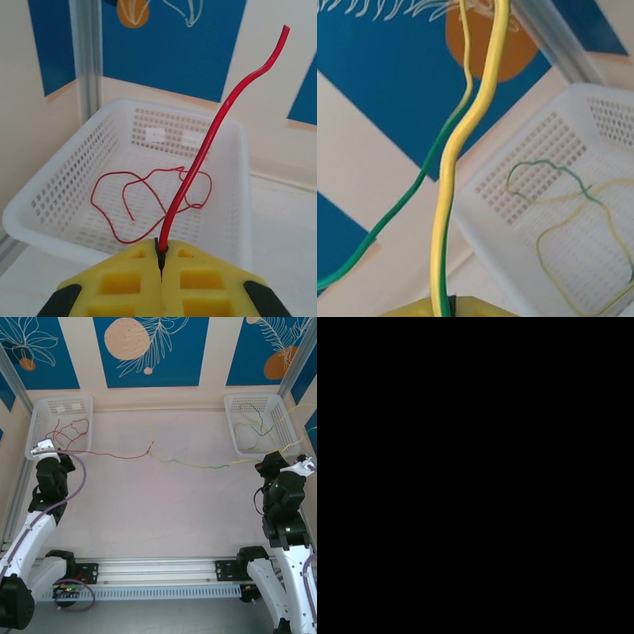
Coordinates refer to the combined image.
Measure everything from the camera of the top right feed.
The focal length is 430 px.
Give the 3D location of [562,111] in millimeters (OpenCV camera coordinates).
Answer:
(125, -68, 635)

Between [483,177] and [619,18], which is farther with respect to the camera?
[483,177]

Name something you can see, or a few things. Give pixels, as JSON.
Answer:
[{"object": "thin green strand", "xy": [373, 236]}]

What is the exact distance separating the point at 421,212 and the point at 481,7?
1.019 feet

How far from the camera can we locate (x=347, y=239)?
2.056 ft

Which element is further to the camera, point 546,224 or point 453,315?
point 546,224

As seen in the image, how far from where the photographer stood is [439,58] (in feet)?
1.96

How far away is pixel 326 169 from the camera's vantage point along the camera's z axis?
0.59 meters

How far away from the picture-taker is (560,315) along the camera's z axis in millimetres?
495

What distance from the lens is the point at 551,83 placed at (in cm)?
66.5

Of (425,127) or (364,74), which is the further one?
(425,127)

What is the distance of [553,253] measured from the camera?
562 millimetres

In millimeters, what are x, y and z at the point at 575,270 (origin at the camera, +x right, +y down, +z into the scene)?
(119, 135, 520)

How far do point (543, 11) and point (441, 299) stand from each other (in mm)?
577

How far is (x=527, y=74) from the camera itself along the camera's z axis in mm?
649

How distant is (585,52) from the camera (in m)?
0.63

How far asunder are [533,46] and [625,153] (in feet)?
0.66

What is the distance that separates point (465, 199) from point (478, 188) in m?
0.03
